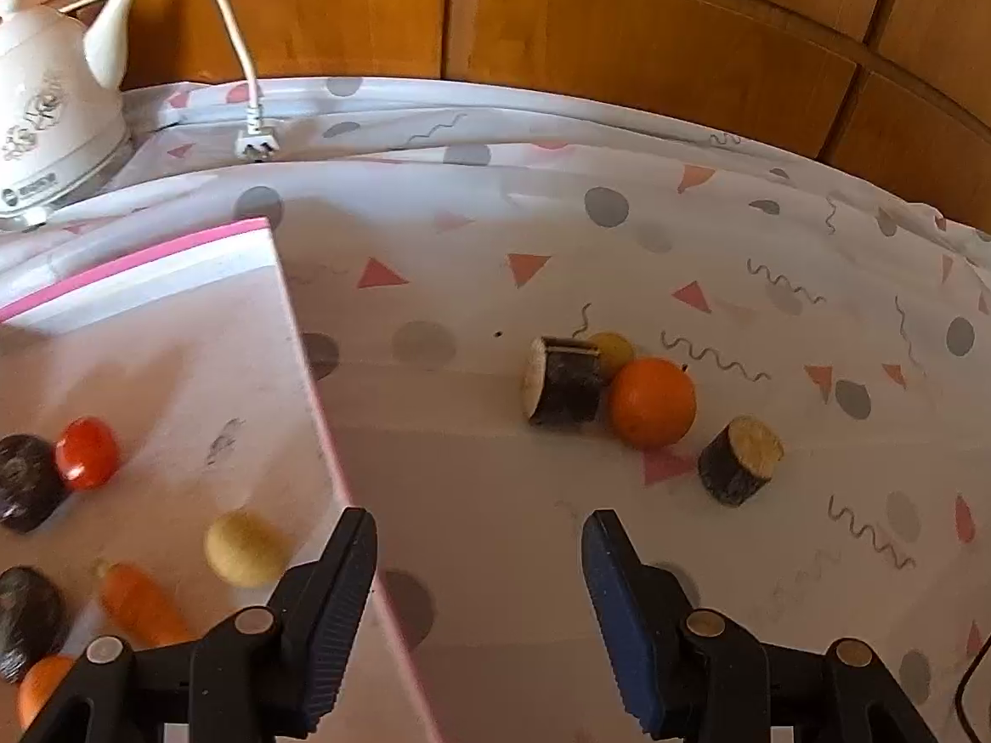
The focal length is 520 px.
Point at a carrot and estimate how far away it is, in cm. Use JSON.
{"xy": [138, 606], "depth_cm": 13.6}
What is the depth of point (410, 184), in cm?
30.4
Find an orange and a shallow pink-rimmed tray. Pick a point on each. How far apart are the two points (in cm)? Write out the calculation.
Orange: at (653, 406), depth ≈ 20.5 cm
Shallow pink-rimmed tray: at (176, 341), depth ≈ 22.7 cm
Difference across the image ≈ 22.2 cm
Depth difference = 22.7 - 20.5 = 2.2 cm
Total distance = √(difference across the image² + depth difference²) = √(22.2² + 2.2²) = 22.3 cm
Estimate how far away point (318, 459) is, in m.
0.20
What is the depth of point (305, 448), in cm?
19.9
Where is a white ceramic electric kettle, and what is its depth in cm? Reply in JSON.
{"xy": [67, 122], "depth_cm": 26.7}
